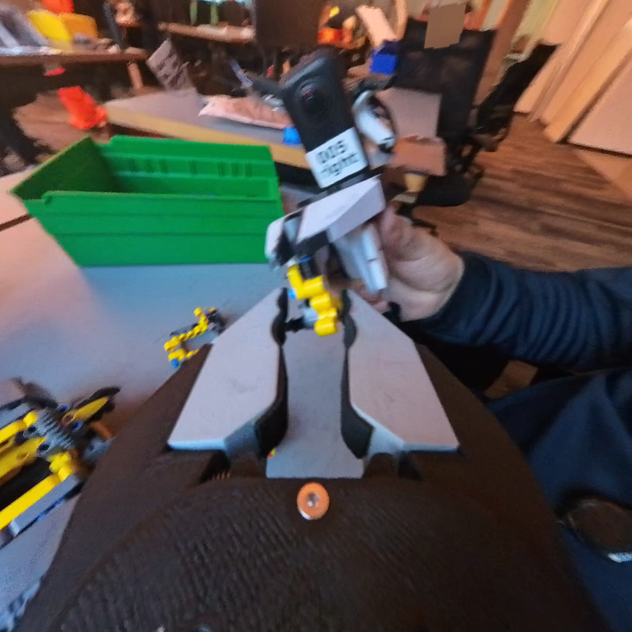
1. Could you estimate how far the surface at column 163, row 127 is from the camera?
59.4cm
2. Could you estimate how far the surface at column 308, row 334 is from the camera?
31.6cm
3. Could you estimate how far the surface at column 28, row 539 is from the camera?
12.7cm
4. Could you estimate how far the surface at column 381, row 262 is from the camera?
14.3cm
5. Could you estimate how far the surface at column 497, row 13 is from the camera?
365.4cm
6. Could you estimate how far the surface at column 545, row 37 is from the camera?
449.8cm
